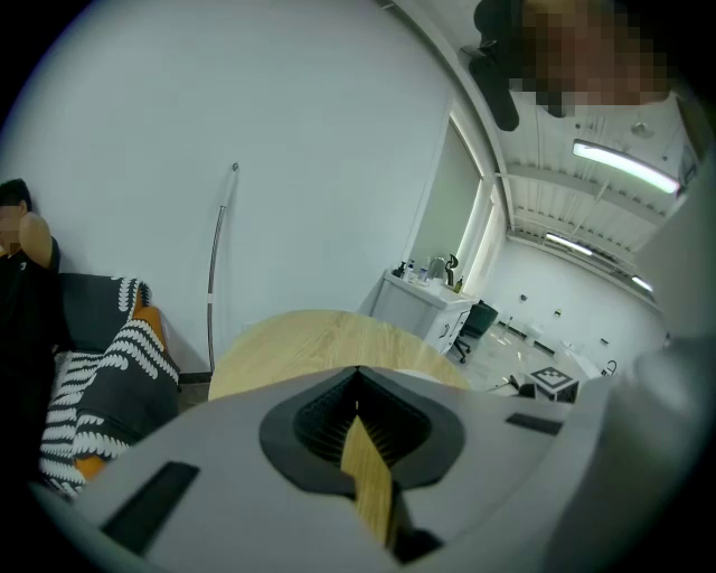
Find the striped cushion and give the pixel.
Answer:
[95, 392]

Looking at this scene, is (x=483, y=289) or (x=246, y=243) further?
(x=483, y=289)

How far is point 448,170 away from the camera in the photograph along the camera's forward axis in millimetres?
1388

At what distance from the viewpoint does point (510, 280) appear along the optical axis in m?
3.819

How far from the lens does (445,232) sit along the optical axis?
70.02 inches

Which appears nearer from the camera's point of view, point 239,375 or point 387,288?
point 239,375

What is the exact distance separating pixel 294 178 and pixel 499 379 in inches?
112.84

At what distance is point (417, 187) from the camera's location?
108.3 centimetres

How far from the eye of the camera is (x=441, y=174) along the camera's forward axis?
1.338m

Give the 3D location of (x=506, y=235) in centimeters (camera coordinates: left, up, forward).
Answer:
(-415.1, 140.7, 375.3)

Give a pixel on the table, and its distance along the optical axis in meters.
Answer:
(326,340), 0.420 meters

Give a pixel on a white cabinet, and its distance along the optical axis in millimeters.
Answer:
(422,301), 996 millimeters

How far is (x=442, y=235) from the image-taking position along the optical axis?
175.5 centimetres

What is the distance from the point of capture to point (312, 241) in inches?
31.51

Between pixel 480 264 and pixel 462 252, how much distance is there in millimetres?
1306

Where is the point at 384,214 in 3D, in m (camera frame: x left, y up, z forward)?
(-0.163, 0.445, 1.001)

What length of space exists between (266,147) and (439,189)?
58.42 inches

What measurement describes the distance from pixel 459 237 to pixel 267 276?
2360 mm

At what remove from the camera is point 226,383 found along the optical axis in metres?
0.216

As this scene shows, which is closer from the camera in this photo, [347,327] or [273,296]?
[347,327]
